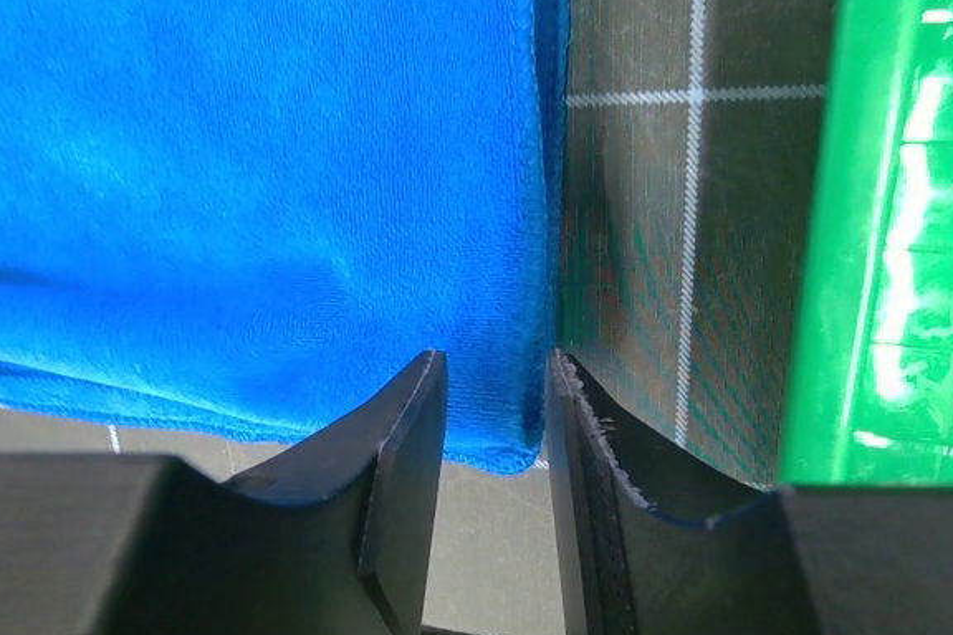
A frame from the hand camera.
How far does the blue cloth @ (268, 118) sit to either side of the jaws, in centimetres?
6.5 centimetres to the left
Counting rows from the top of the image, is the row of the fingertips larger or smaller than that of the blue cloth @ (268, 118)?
larger
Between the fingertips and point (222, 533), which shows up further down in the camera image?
point (222, 533)
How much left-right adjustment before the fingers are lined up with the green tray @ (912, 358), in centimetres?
10.5 centimetres to the right
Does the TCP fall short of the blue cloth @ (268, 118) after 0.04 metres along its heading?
yes
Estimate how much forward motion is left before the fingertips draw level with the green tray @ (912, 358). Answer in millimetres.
10 millimetres
